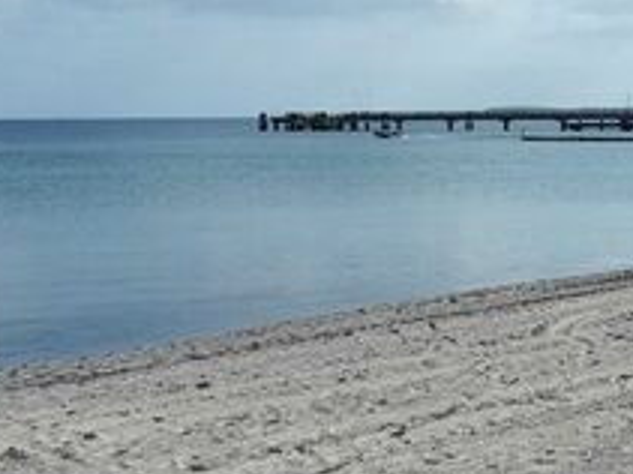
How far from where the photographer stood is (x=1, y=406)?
10.7 meters

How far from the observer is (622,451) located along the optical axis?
760 centimetres

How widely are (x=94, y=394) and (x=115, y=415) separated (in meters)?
1.28

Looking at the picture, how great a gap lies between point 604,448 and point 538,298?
953 cm

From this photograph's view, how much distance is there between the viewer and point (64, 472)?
7.98 m

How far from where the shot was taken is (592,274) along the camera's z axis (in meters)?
22.2

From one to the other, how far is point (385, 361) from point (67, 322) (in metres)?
9.55

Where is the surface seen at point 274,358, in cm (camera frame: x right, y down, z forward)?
(-31, 93, 1261)

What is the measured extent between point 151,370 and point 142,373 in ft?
0.69

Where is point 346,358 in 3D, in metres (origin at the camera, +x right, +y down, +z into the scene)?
(0.23, 0.90, 12.06)

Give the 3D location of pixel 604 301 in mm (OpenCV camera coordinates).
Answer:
(2715, 617, 15138)

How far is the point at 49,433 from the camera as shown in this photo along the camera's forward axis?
9168mm

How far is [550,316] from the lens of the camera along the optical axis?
1416 cm

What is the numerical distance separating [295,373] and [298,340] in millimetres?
3233

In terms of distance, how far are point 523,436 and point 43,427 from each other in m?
2.83

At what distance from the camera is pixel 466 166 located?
74.2 meters

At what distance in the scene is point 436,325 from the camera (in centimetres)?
1438

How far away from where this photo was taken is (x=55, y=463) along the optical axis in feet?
26.9
